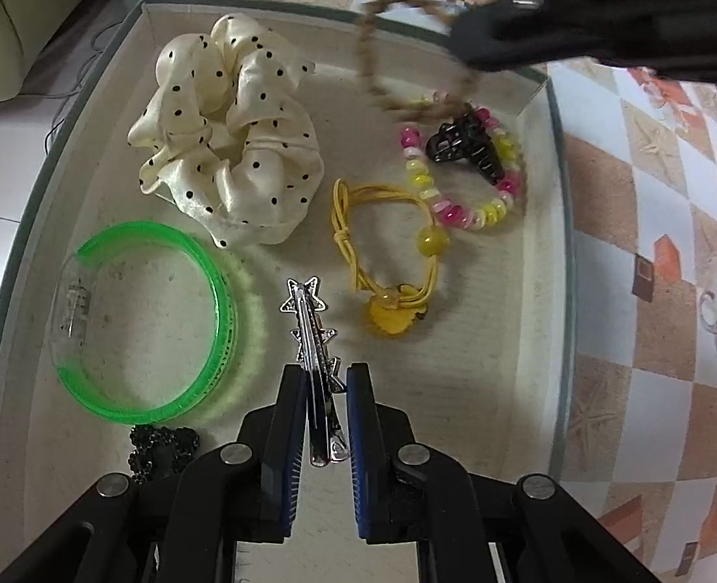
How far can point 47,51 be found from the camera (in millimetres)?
734

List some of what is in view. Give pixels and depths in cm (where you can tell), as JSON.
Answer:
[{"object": "polka-dot scrunchie", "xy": [229, 134], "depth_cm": 13.5}, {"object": "shallow tray", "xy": [17, 284], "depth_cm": 11.0}, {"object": "beaded bracelet", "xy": [474, 180]}, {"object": "silver star hair clip", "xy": [307, 330], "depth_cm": 13.1}]

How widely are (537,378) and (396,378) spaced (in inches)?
2.32

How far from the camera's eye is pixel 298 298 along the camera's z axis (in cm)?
13.7

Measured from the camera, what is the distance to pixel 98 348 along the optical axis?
0.135 meters

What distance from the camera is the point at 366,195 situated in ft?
0.542

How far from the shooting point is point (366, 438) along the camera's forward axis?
3.28 inches

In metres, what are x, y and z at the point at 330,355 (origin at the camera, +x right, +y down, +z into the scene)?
(-0.010, 0.024, 0.150)

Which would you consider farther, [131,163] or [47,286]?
[131,163]

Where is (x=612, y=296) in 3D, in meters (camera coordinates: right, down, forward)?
(0.136, 0.004, 0.185)

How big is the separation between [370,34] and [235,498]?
18.1 centimetres

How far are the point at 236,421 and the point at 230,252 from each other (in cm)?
6.5

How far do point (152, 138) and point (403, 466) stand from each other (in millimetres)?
126

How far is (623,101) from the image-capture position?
22.4 cm

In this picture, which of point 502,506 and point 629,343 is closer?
point 502,506

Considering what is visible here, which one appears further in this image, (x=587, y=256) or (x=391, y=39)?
(x=587, y=256)

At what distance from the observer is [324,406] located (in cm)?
11.9

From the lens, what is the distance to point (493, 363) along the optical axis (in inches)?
6.40
